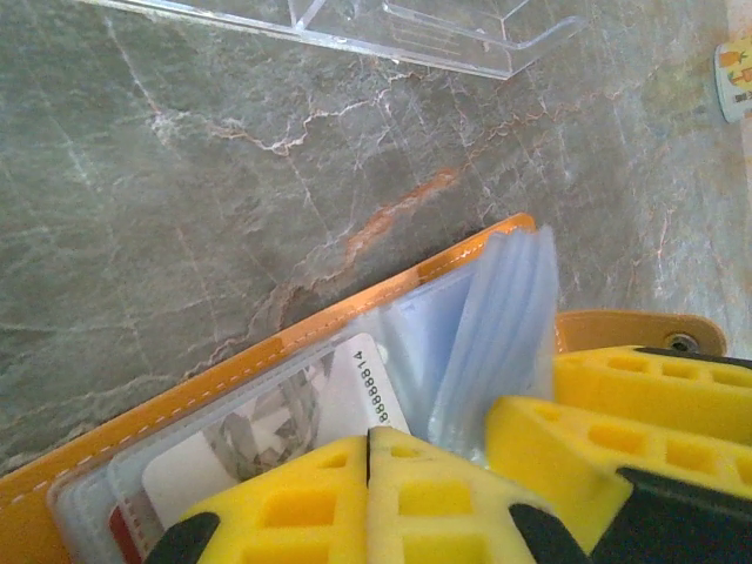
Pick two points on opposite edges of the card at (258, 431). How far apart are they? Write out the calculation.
Actual span ≈ 5.4 cm
Endpoints: (142, 478), (389, 380)
Span in the image = √((389 − 142)² + (478 − 380)²) = 266 px
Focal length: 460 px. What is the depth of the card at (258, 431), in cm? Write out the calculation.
Depth = focal length × actual span / span in the image = 460 × 5.4 / 266 = 9.3 cm
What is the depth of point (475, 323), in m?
0.119
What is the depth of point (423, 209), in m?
0.136
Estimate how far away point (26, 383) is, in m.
0.071
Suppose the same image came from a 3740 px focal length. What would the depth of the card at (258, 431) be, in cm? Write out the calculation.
Depth = focal length × actual span / span in the image = 3740 × 5.4 / 266 = 75.9 cm
